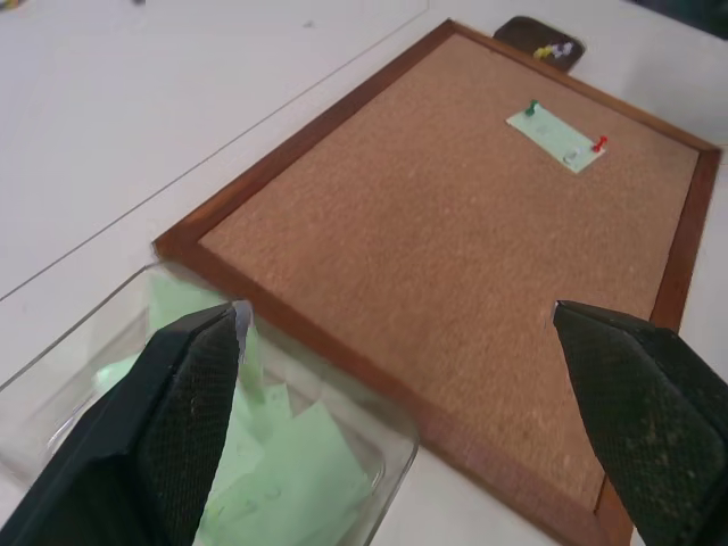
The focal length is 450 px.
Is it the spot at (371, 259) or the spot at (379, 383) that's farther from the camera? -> The spot at (371, 259) is further.
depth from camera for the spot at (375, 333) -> Somewhere near 25.3 centimeters.
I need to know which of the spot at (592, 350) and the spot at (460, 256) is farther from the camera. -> The spot at (460, 256) is more distant.
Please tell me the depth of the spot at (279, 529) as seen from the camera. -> Roughly 18.7 centimeters.
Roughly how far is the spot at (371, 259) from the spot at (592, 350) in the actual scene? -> That's roughly 19.9 centimeters.
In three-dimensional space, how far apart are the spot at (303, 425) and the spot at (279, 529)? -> Best guess: 4.4 centimeters.
